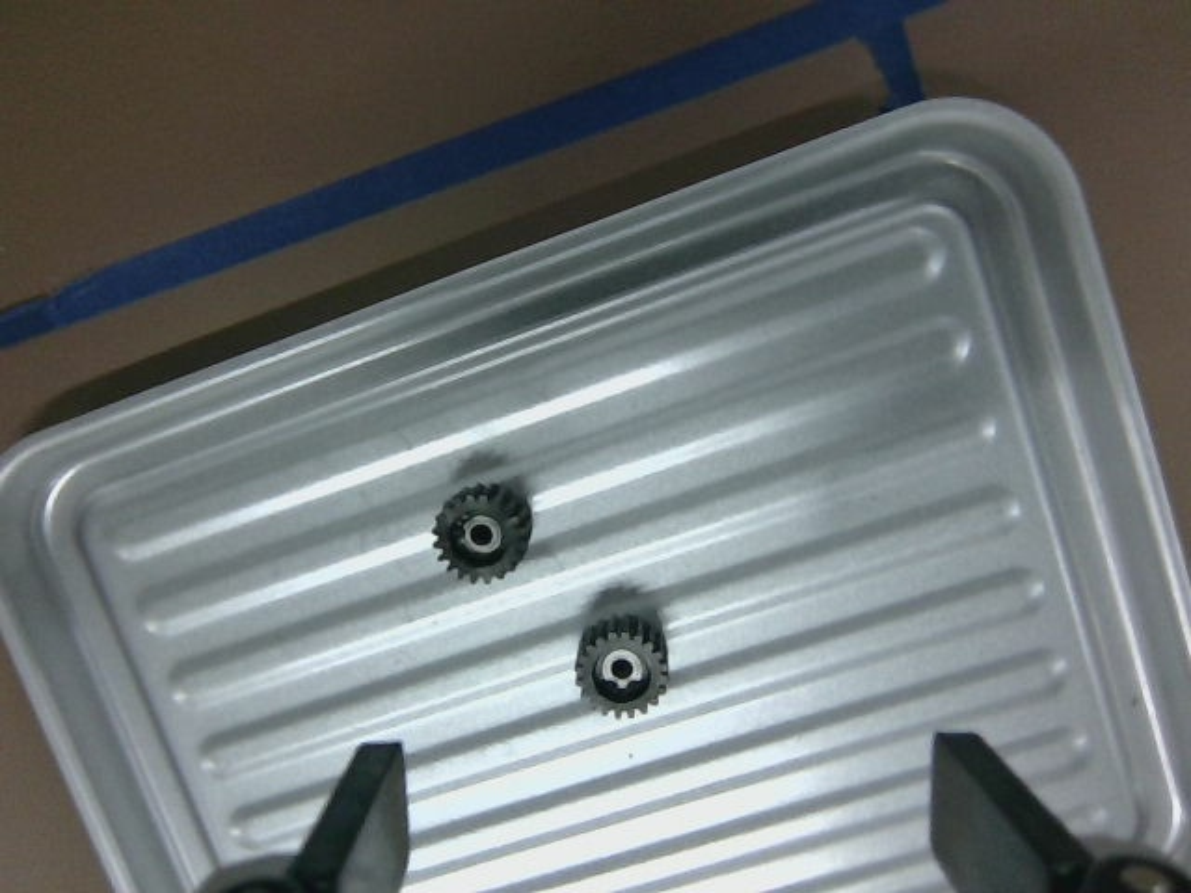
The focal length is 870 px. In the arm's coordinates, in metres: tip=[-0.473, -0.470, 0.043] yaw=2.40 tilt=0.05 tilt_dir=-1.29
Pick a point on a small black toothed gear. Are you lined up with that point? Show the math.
Small black toothed gear: at (622, 665)
Going straight down, the gripper lands at: (659, 692)
Gap right in the picture ≈ -0.009 m
Gap up in the picture ≈ 0.005 m
Picture right, in the arm's axes = (cos(yaw), sin(yaw)) = (cos(2.40), sin(2.40)) = (-0.737, 0.675)
Picture up, in the arm's axes = (-sin(yaw), cos(yaw)) = (-0.675, -0.737)
Move = gap right × picture right + gap up × picture up = -0.009 × (-0.737, 0.675) + 0.005 × (-0.675, -0.737) = (0.003, -0.010) m
Target = tip + move = (-0.473, -0.470) + (0.003, -0.010) = (-0.470, -0.480) m
Length of the move = √(0.003² + (-0.010)²) = 0.010 m
Lined up (within 0.02 m)? 0.010 < 0.02, so yes
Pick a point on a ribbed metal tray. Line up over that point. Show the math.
Ribbed metal tray: at (808, 404)
Going straight down, the gripper lands at: (659, 692)
Gap right in the picture ≈ 0.035 m
Gap up in the picture ≈ 0.063 m
Picture right, in the arm's axes = (cos(yaw), sin(yaw)) = (cos(2.40), sin(2.40)) = (-0.737, 0.675)
Picture up, in the arm's axes = (-sin(yaw), cos(yaw)) = (-0.675, -0.737)
Move = gap right × picture right + gap up × picture up = 0.035 × (-0.737, 0.675) + 0.063 × (-0.675, -0.737) = (-0.068, -0.023) m
Target = tip + move = (-0.473, -0.470) + (-0.068, -0.023) = (-0.541, -0.493) m
Length of the move = √((-0.068)² + (-0.023)²) = 0.072 m
Already lined up (within 0.02 m)? 0.072 ≥ 0.02, so no
